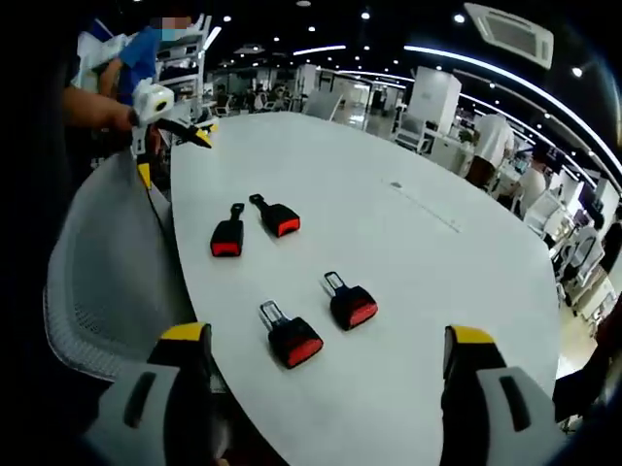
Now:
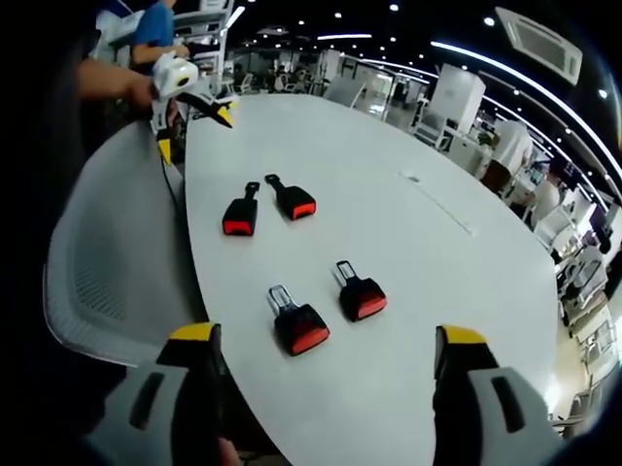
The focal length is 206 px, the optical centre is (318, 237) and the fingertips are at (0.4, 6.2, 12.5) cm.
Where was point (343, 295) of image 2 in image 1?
[333, 305]
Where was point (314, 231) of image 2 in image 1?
[300, 246]
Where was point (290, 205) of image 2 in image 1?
[275, 222]
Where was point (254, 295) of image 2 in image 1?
[246, 313]
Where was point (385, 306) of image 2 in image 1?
[376, 312]
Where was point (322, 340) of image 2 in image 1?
[316, 350]
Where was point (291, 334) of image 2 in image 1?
[285, 347]
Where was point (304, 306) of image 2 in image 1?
[296, 319]
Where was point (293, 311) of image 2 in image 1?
[286, 324]
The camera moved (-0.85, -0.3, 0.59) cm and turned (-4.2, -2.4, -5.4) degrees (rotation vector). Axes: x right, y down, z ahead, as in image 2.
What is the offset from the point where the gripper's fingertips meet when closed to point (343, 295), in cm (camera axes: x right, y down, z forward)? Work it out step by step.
Match in image 1: (333, 305)
Lens distortion: small
Without the rotation = (333, 305) rotated by (4.2, 2.4, 5.4) degrees = (336, 290)
Disparity in x = 336 - 343 = -7 px, too small to triangulate
Depth by eye: about 25.6 cm
Right of the camera: about 3.2 cm
Down from the camera: about 7.4 cm
From the fingertips = (right, down, depth) - fingertips = (3.2, 7.4, 25.6) - (0.4, 6.2, 12.5) = (2.8, 1.2, 13.1) cm
Would the fingertips close on that exact spot? no
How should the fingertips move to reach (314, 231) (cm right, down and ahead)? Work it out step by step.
Match in image 1: (300, 246)
Lens distortion: small
Without the rotation = (300, 246) rotated by (4.2, 2.4, 5.4) degrees = (309, 230)
Disparity in x = 309 - 314 = -5 px, too small to triangulate
Depth by eye: about 34.6 cm
Right of the camera = (x - centre x) * depth / focal length = (314 - 318) * 34.6 / 206 = -0.7 cm
Down from the camera = (y - centre y) * depth / focal length = (231 - 237) * 34.6 / 206 = -1.0 cm
From the fingertips = (right, down, depth) - fingertips = (-0.7, -1.0, 34.6) - (0.4, 6.2, 12.5) = (-1.1, -7.2, 22.1) cm
Would the fingertips close on that exact spot? no
